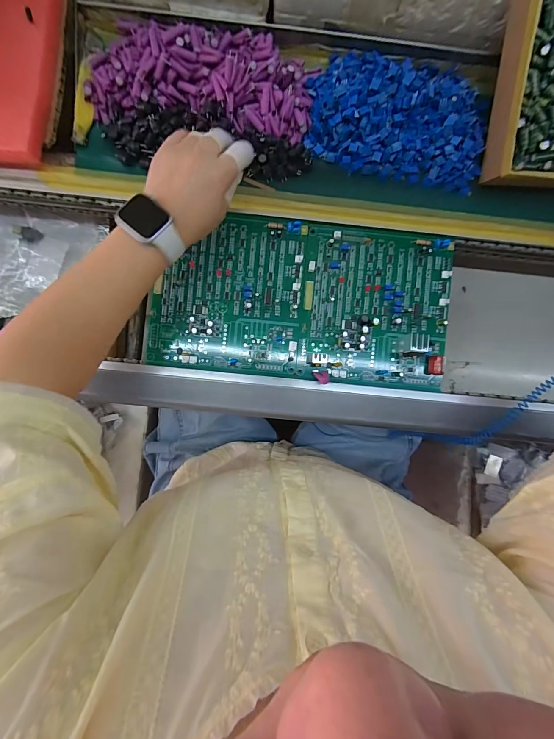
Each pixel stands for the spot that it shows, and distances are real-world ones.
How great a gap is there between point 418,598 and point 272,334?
0.283m

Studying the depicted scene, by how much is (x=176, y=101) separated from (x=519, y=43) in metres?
0.361

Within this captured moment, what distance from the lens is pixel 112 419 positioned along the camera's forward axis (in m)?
0.583

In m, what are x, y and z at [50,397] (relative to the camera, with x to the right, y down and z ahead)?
(-0.181, 0.022, 0.268)

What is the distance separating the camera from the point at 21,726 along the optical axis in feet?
0.473

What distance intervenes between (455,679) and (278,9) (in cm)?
64.5

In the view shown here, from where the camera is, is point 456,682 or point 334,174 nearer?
point 456,682

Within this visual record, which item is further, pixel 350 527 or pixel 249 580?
pixel 350 527

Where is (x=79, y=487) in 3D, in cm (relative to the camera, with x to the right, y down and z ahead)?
(-13.9, 8.3, 23.6)

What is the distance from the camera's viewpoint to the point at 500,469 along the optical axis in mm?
580

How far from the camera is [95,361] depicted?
0.313 metres

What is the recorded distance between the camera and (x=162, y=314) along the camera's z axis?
0.400 metres

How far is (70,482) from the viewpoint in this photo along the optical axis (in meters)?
0.233

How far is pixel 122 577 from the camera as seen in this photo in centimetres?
23.4

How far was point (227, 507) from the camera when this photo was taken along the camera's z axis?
0.280 metres

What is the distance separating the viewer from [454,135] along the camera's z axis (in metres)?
0.388

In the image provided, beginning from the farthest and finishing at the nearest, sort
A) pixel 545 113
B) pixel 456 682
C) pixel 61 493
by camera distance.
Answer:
pixel 545 113 → pixel 61 493 → pixel 456 682

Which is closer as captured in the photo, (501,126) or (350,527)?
(350,527)

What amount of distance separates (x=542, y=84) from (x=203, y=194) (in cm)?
37.1

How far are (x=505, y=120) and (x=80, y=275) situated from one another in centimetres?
45.4

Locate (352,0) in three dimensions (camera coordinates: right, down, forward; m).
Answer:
(0.085, -0.417, 0.379)

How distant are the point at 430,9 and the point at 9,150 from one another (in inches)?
19.31

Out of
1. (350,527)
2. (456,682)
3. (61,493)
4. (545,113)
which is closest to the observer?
(456,682)
